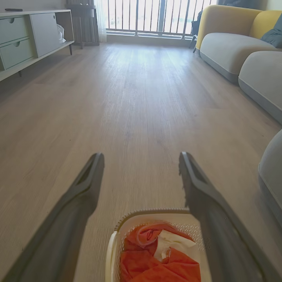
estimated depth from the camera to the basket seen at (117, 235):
43 cm.
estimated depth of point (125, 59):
238 cm.
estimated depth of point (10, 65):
127 cm.
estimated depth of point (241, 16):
226 cm.
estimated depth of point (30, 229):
59 cm.
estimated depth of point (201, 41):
255 cm.
